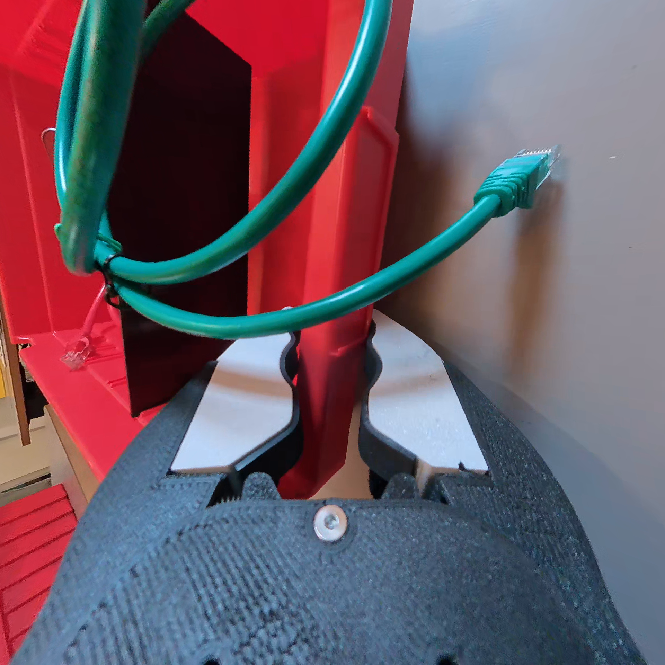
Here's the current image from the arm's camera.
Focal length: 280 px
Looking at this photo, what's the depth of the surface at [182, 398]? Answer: 3.1 inches
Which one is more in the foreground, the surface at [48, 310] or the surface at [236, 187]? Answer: The surface at [236, 187]
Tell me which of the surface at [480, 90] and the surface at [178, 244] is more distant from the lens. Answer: The surface at [178, 244]
